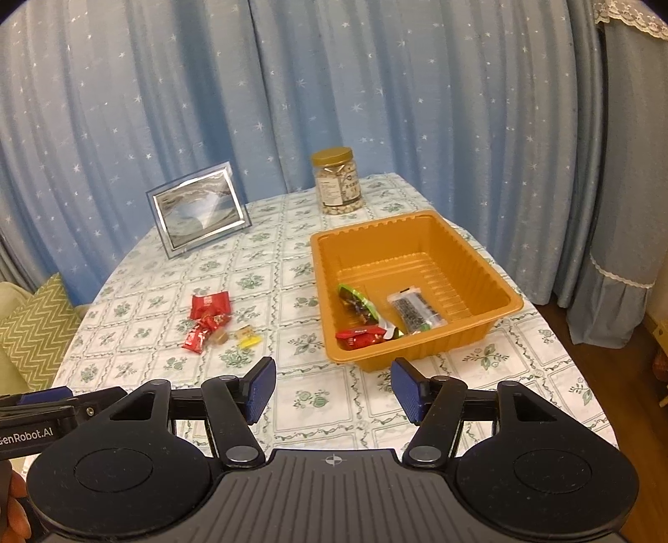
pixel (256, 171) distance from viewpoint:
33.9 inches
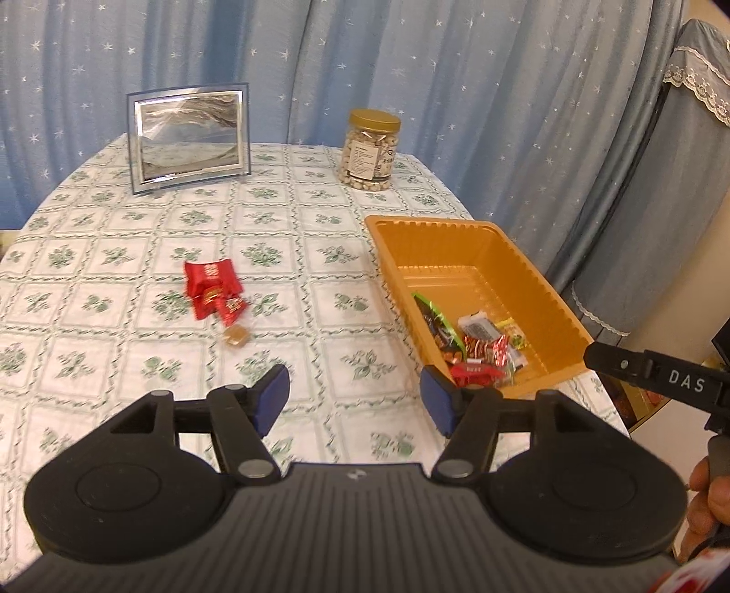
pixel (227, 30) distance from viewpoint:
23.4 inches
